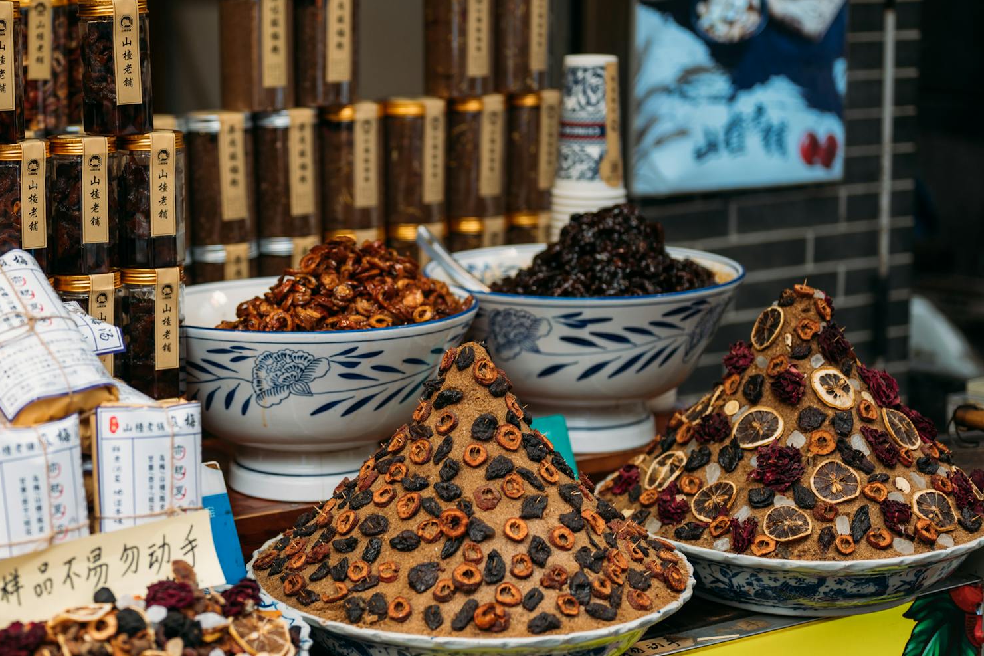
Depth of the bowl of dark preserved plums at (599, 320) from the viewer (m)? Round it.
1.9 m

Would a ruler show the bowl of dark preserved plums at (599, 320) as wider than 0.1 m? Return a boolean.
true

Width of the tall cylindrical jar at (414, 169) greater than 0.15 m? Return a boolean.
false

